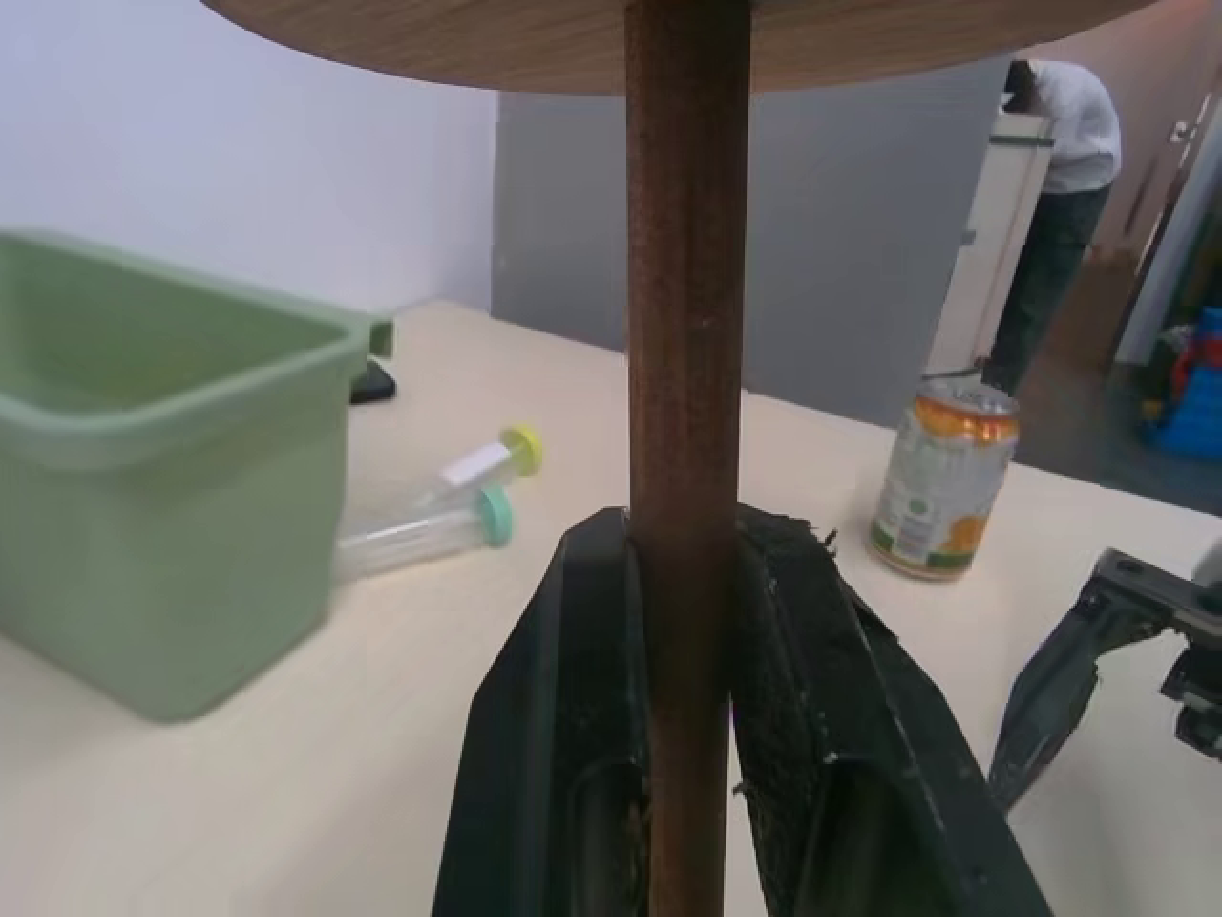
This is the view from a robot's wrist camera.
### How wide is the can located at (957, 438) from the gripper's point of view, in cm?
5.6

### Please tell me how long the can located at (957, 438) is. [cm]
11.0

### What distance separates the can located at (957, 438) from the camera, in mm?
383

